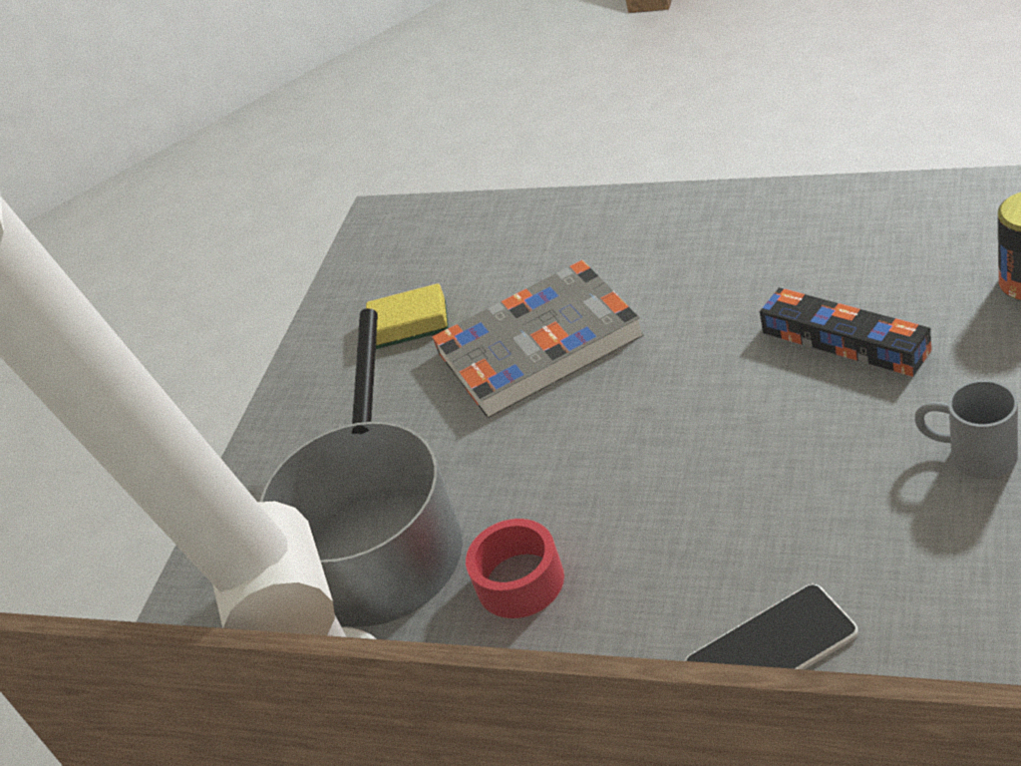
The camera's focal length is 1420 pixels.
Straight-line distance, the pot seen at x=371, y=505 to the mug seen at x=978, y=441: 2.2 feet.
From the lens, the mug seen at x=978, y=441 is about 4.7 feet away.
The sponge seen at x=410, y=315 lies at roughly 6.1 feet from the camera.
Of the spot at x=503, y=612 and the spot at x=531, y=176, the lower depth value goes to the spot at x=503, y=612.
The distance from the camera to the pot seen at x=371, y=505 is 5.4 feet.
